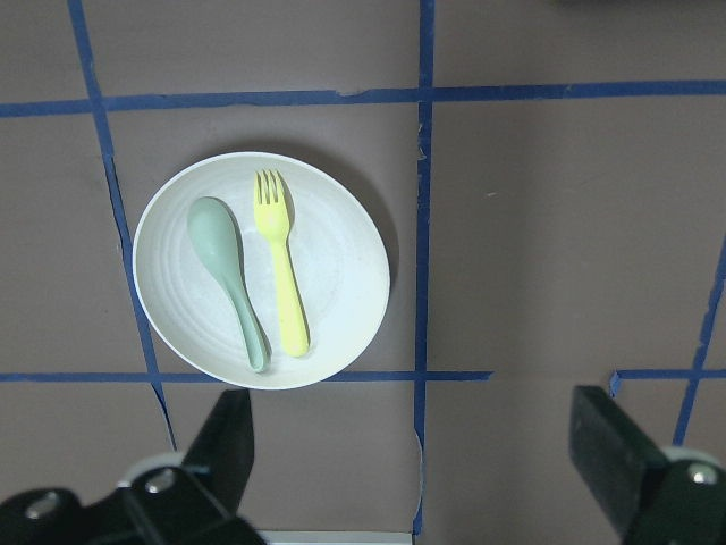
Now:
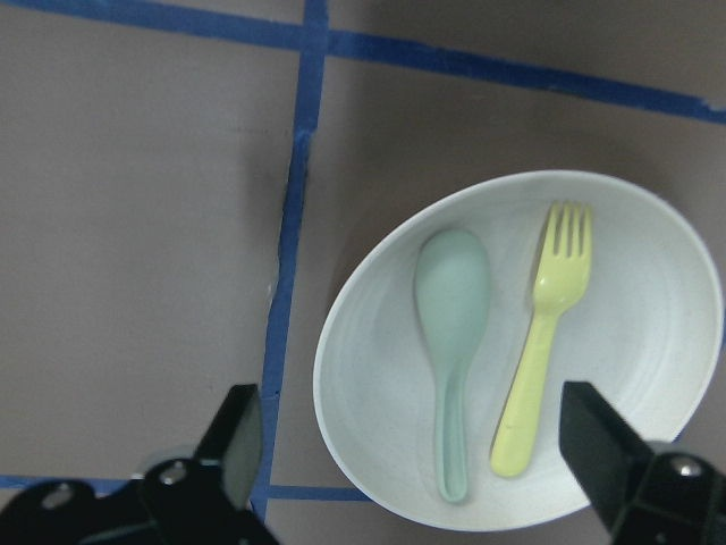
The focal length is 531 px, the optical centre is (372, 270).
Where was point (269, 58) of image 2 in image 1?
[77, 120]
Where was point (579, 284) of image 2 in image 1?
[283, 219]
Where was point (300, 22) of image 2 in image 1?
[87, 97]
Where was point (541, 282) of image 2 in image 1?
[260, 221]
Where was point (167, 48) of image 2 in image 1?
[28, 125]
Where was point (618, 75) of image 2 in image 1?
[273, 89]
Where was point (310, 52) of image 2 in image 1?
[97, 112]
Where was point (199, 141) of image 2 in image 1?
[56, 169]
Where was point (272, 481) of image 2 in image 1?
[160, 370]
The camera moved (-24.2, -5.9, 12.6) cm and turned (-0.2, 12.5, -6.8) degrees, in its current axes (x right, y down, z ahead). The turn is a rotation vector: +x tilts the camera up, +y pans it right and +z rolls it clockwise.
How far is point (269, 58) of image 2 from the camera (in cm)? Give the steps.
Same point in image 1: (77, 120)
Lens distortion: small
Without the rotation = (77, 120) rotated by (0.2, -12.5, 6.8) degrees = (-74, 46)
Shift in x = -74 - 269 = -343 px
Pixels from centre = -74 - 372 = -446 px
Depth = (focal length · move right - pixels from centre · move ahead) / shift = (531 · (-24.2) - (-446) · 12.6) / (-343) = (-12850.2 - (-5619.6)) / (-343) = -7230.6 / (-343) = 21.1 cm
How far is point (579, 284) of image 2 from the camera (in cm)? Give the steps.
Same point in image 1: (283, 219)
Lens distortion: small
Without the rotation = (283, 219) rotated by (0.2, -12.5, 6.8) degrees = (165, 196)
Shift in x = 165 - 579 = -414 px
Pixels from centre = 165 - 372 = -207 px
Depth = (focal length · move right - pixels from centre · move ahead) / shift = (531 · (-24.2) - (-207) · 12.6) / (-414) = (-12850.2 - (-2608.2)) / (-414) = -10242 / (-414) = 24.7 cm
